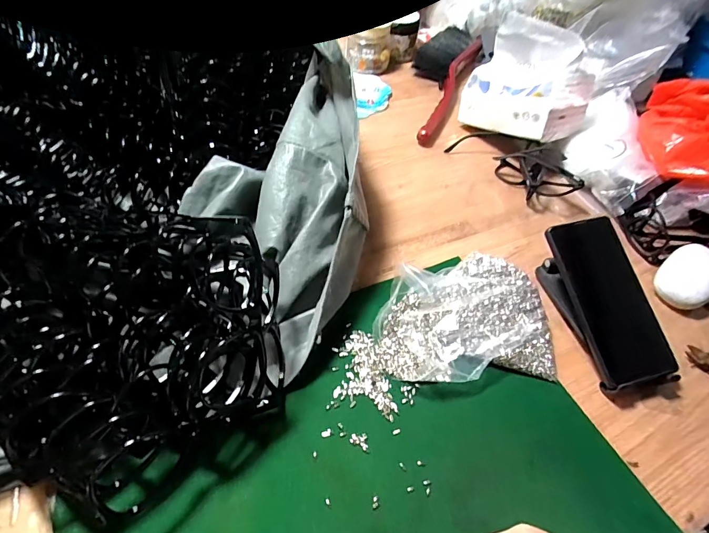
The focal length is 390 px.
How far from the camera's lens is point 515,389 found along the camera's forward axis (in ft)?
1.21

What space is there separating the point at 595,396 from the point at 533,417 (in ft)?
0.23

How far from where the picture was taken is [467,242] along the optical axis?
1.615 feet

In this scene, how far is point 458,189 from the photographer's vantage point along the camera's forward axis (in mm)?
551

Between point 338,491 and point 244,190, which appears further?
point 244,190

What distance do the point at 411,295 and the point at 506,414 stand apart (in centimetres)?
14.2

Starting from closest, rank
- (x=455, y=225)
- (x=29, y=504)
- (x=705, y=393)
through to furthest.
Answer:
(x=29, y=504), (x=705, y=393), (x=455, y=225)

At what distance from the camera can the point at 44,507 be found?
0.29 metres

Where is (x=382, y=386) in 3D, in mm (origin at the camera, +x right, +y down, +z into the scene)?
(25, 111, 361)

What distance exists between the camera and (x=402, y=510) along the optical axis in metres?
0.30

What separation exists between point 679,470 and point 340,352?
0.31m

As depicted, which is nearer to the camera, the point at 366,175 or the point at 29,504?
the point at 29,504

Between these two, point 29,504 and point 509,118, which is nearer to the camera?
point 29,504

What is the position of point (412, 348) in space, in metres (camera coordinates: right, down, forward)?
(0.057, 0.080, 0.382)

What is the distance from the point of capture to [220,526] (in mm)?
288

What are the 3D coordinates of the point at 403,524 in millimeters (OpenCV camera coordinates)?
(37, 195, 296)

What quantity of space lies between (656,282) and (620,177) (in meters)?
0.16

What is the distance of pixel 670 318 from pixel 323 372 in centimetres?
40.0

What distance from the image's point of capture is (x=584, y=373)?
39.0 centimetres

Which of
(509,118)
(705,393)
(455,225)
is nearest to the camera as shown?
(705,393)

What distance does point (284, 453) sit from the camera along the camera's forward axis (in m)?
0.32

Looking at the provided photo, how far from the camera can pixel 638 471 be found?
333mm

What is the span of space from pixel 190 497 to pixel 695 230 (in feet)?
2.21
